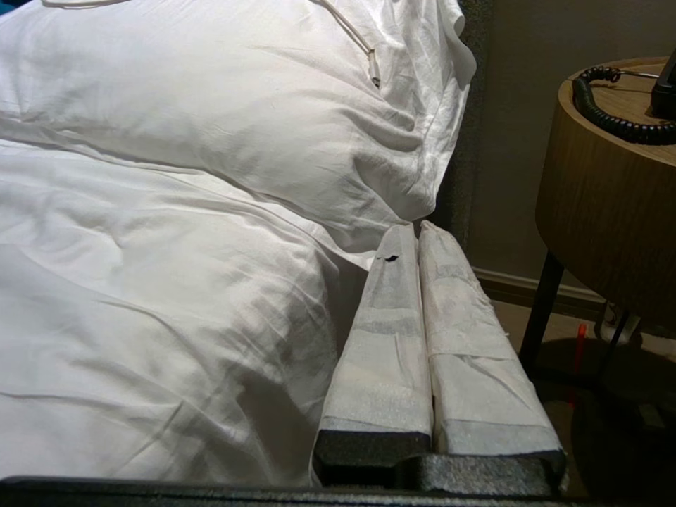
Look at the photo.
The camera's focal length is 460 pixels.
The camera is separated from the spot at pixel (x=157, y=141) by 41.1 cm.
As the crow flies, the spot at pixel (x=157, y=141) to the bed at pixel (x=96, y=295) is 17.4 cm.
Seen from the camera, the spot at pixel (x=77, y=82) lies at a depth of 46.8 cm.
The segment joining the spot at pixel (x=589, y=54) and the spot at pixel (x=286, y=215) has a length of 63.9 cm.
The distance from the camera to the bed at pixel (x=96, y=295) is 29.0 cm.
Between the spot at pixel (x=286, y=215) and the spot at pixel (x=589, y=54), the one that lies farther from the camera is the spot at pixel (x=589, y=54).
